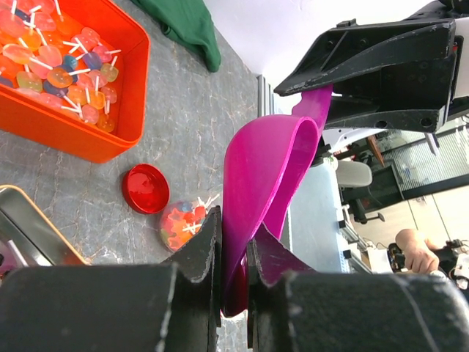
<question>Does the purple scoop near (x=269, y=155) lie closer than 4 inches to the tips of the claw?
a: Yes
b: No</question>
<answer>a</answer>
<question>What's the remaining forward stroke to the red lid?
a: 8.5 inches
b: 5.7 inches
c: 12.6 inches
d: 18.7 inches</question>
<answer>b</answer>
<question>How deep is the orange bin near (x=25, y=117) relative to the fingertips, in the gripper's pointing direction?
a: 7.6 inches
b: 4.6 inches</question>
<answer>b</answer>
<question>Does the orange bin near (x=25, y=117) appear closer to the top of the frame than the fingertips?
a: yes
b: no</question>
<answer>a</answer>
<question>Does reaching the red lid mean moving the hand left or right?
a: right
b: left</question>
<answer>b</answer>
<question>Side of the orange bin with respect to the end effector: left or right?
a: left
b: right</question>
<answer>a</answer>
